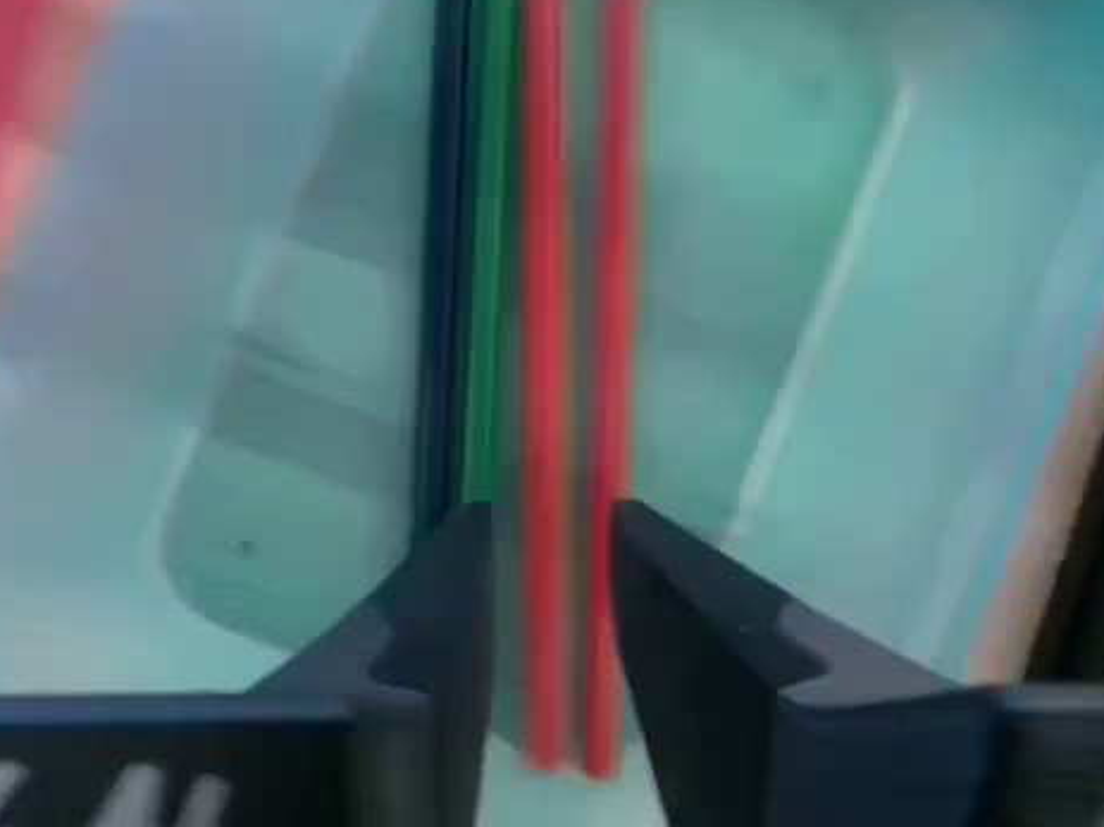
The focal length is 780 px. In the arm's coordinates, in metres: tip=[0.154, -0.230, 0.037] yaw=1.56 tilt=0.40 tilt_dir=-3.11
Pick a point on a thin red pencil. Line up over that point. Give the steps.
Thin red pencil: at (628, 29)
Spot straight below the gripper: (543, 499)
Offset right in the image ≈ 0.018 m
Offset up in the image ≈ 0.097 m
Image right, in the arm's axes = (cos(yaw), sin(yaw)) = (cos(1.56), sin(1.56)) = (0.011, 1.000)
Image up, in the arm's axes = (-sin(yaw), cos(yaw)) = (-1.000, 0.011)
Move = offset right * image right + offset up * image up = 0.018 * (0.011, 1.000) + 0.097 * (-1.000, 0.011) = (-0.097, 0.019) m
Goal = tip + move = (0.154, -0.230) + (-0.097, 0.019) = (0.057, -0.211) m
Distance to move = sqrt((-0.097)^2 + 0.019^2) = 0.099 m
Lined up before moving (within 0.02 m)? 0.099 >= 0.02, so no
